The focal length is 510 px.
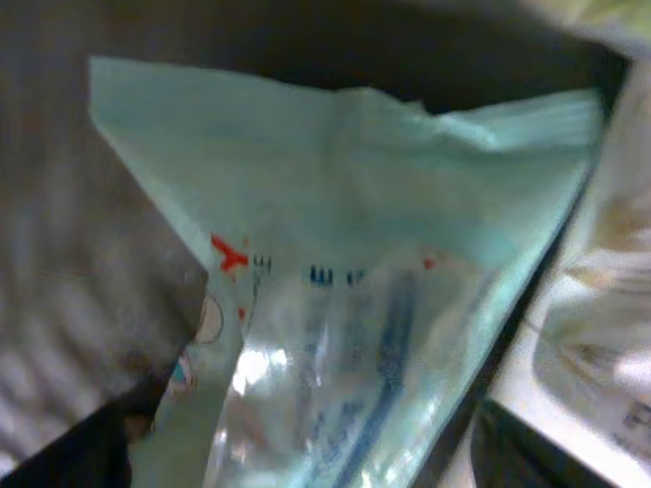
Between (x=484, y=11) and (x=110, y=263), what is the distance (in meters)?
0.102

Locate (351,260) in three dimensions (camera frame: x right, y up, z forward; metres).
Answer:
(0.004, -0.003, 0.088)

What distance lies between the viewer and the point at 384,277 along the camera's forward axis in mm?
88

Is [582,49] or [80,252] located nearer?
[582,49]

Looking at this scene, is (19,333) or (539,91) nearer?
(539,91)

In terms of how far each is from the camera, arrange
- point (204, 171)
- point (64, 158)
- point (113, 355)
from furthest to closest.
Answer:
point (113, 355) → point (64, 158) → point (204, 171)

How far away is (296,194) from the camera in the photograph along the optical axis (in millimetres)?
91

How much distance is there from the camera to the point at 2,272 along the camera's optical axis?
0.135m

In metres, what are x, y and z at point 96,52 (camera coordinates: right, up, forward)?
(-0.047, 0.039, 0.102)

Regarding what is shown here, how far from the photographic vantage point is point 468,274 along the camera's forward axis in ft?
0.300

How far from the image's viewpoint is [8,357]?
152 millimetres

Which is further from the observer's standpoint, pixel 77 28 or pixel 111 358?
pixel 111 358

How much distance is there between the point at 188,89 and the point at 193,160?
13 mm

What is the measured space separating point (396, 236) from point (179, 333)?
7.5cm

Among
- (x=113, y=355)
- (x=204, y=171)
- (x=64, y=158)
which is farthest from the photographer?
(x=113, y=355)

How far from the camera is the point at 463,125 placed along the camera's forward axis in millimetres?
100

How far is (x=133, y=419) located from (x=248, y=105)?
0.110 m

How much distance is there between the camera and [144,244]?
0.124 meters

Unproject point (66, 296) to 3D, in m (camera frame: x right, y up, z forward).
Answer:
(-0.071, -0.014, 0.136)

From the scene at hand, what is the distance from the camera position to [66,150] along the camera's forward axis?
0.373 ft

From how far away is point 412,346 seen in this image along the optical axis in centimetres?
9.2

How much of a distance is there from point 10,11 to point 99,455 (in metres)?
0.088

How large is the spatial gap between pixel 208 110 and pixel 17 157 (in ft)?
0.187
